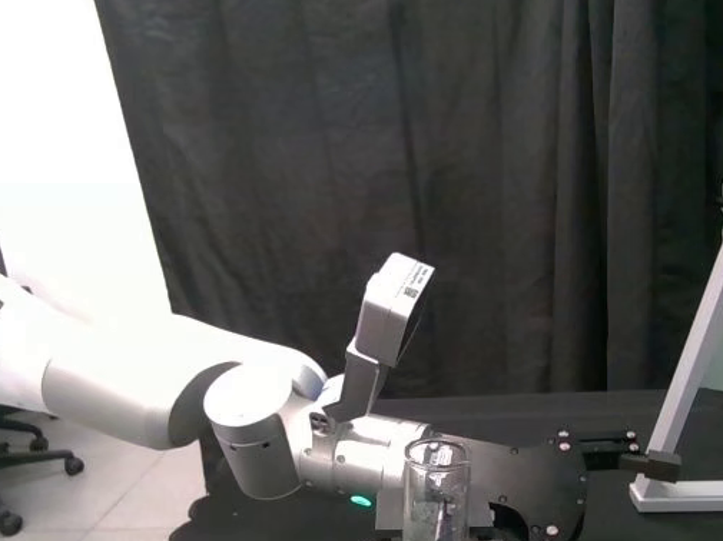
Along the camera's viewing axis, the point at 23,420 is 2.4 m out.
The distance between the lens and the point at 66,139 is 2.0 m.
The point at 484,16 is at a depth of 1.1 m.
